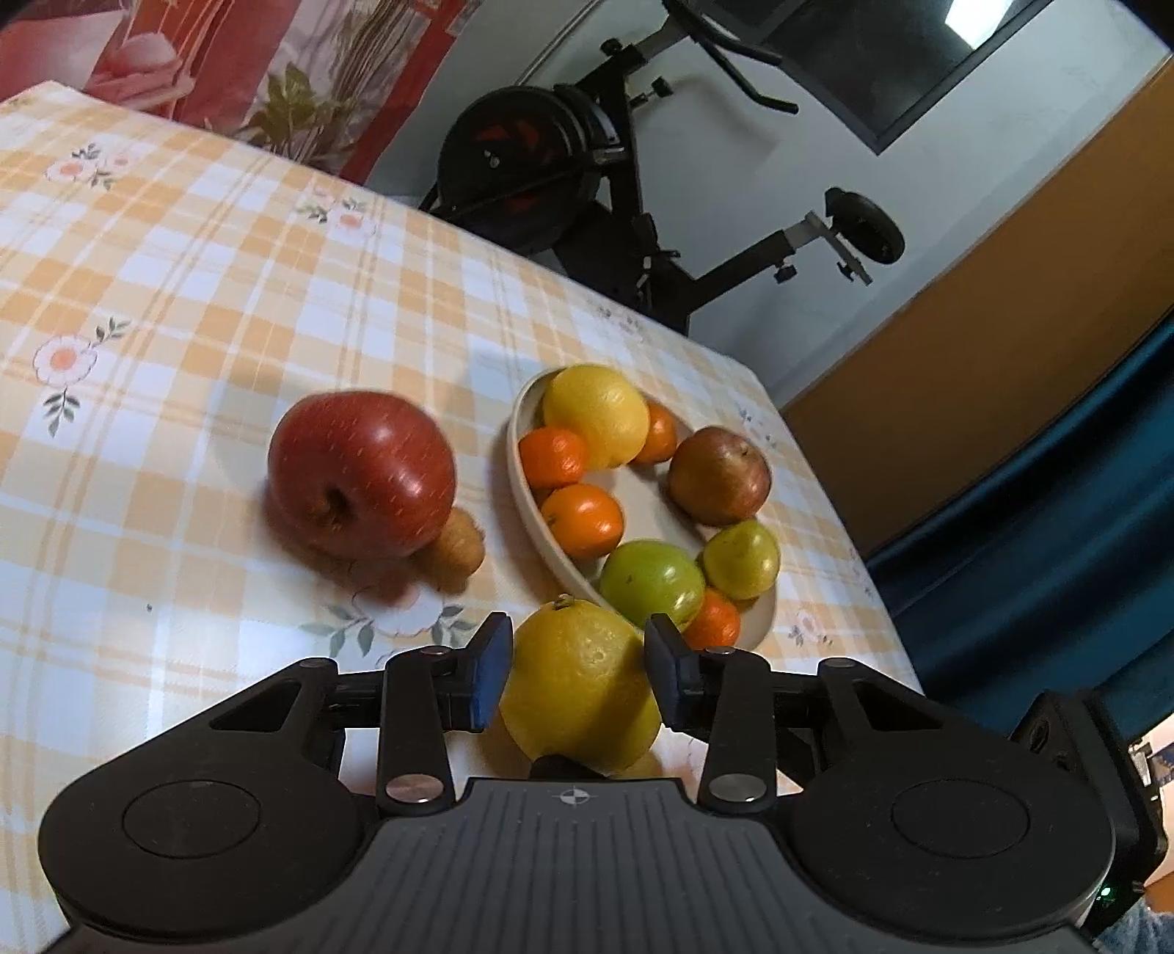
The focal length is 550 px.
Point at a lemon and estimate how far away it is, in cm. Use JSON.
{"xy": [593, 402], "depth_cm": 27.4}
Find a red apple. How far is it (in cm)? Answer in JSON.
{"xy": [360, 468], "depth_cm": 15.8}
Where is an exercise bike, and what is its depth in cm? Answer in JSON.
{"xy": [523, 166], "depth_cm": 116.1}
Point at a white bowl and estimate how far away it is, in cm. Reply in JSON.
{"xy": [650, 518], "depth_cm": 32.2}
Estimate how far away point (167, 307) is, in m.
0.191
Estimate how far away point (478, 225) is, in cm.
129.7
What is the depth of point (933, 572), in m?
0.815
